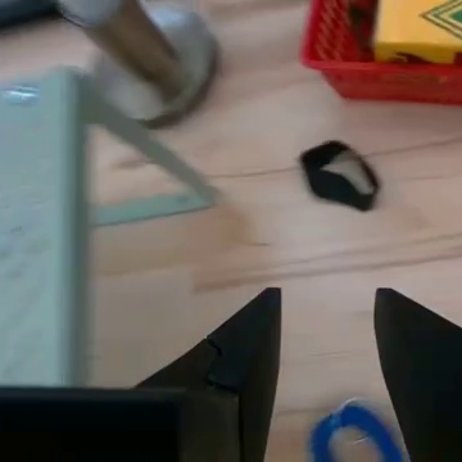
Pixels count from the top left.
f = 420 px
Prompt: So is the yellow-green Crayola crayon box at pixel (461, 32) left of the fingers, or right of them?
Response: right

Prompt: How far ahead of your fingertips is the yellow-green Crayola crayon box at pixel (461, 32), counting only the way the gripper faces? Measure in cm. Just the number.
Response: 11.7

